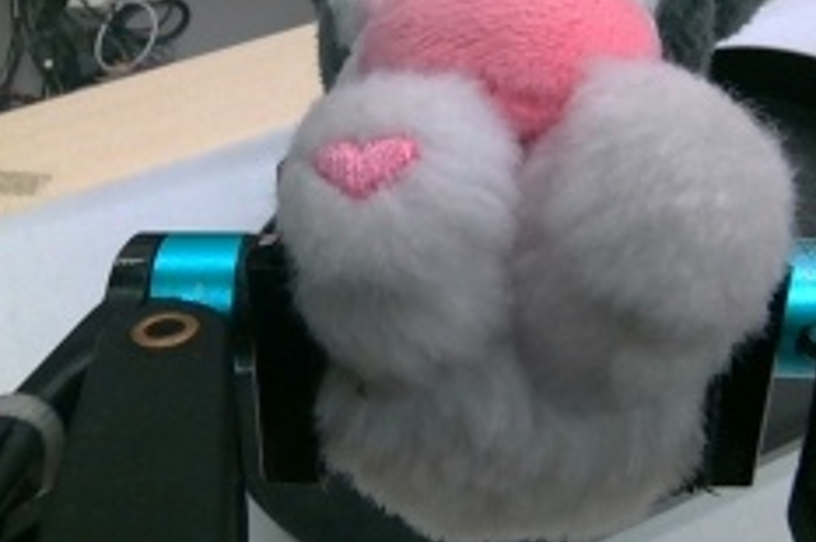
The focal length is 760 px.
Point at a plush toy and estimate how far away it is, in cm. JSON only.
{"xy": [537, 201], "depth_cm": 6.6}
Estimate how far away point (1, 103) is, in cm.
124.7
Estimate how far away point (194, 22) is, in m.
1.361
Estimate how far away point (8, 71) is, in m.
1.288
